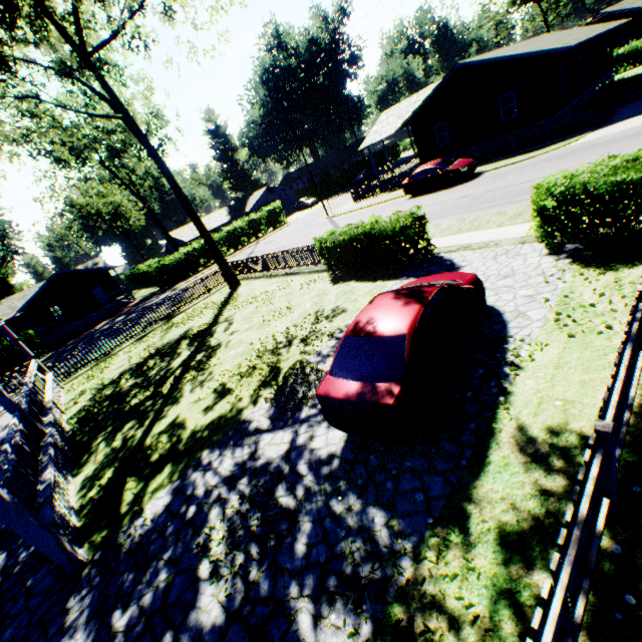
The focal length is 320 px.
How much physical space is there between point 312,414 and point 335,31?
8314 cm

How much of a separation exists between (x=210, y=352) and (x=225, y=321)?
3190mm

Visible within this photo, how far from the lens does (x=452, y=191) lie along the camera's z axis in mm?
19672

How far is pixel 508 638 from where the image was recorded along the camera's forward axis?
9.64ft

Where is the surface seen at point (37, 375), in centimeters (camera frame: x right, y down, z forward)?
(-1270, 245, 1438)

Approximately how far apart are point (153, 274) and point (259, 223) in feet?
49.9

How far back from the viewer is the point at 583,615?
108 inches

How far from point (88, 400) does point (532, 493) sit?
1613 centimetres

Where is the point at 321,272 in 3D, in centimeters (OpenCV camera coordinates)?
(3, -245, 1616)

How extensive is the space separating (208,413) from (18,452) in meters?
3.97

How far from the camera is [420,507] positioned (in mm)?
4258

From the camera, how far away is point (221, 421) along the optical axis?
8078 millimetres

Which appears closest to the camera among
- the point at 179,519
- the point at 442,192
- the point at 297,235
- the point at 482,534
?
the point at 482,534

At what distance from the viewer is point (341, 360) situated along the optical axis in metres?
5.62

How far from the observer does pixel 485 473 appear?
4289 millimetres

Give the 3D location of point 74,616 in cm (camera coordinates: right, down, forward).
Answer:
(-383, 460, 500)

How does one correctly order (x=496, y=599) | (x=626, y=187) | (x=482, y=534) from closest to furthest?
(x=496, y=599) → (x=482, y=534) → (x=626, y=187)

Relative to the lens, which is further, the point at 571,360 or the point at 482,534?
the point at 571,360

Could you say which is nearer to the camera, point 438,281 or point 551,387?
point 551,387

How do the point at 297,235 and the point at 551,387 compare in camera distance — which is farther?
the point at 297,235

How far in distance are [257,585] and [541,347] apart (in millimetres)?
5843

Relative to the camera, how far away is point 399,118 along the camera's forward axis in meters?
29.7

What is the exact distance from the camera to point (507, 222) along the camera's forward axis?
11383 millimetres
